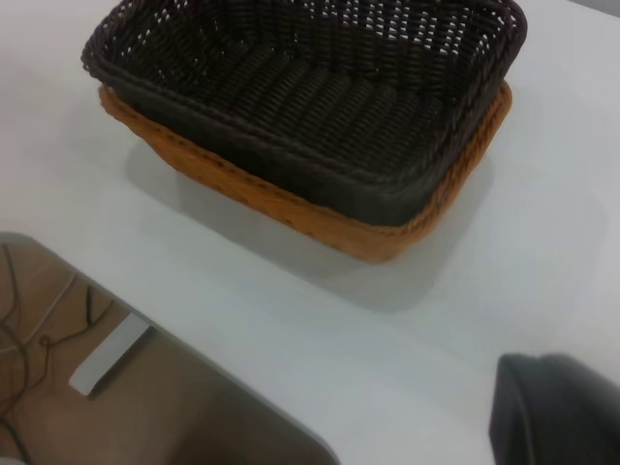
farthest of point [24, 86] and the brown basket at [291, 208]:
Point [24, 86]
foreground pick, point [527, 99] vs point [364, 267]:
Point [364, 267]
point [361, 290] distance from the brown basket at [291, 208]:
10 cm
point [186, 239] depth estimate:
51 cm
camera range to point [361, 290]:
48 cm
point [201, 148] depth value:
46 cm
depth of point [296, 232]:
51 cm
